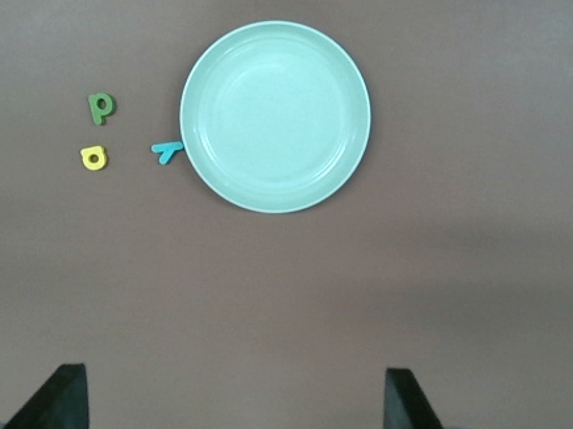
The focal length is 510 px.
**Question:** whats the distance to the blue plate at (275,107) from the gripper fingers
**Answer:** It's 41.3cm.

